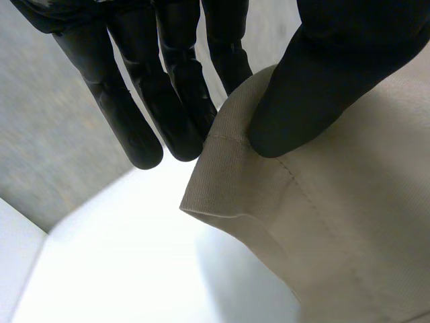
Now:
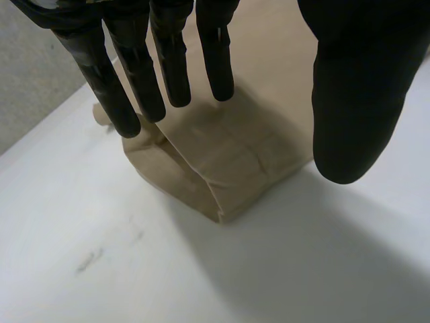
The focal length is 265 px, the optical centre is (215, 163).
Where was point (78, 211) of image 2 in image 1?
out of view
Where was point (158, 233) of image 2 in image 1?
out of view
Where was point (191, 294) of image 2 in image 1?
out of view
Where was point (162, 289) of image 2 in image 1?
out of view
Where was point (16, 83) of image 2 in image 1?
[101, 145]
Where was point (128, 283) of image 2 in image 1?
out of view
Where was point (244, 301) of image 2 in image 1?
out of view
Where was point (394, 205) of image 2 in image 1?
out of view
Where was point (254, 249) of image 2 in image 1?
out of view
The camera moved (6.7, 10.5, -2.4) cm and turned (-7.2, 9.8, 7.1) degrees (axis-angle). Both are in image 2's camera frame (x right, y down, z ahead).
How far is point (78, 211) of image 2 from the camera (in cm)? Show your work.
Match in image 1: out of view, so can't triangulate
Depth by eye ≈ 25.7 cm
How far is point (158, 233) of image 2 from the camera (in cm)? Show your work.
Match in image 1: out of view, so can't triangulate
Depth by eye ≈ 18.6 cm
